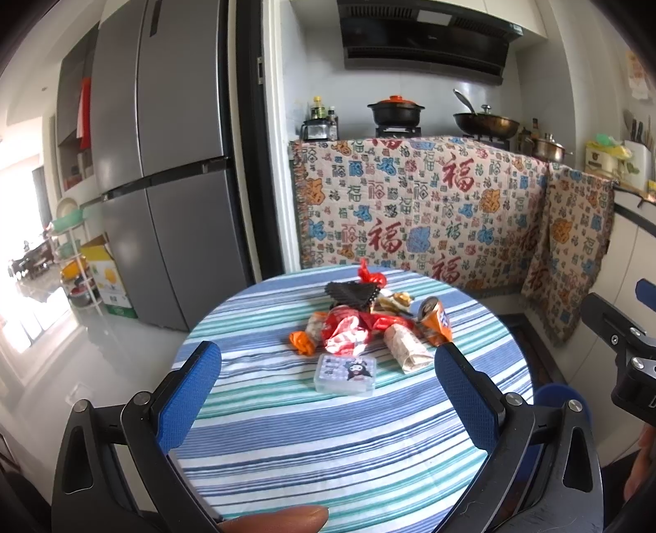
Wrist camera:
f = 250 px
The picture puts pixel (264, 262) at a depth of 881 mm.
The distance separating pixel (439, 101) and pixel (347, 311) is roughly 1301 mm.
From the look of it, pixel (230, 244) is 875 mm from the camera.
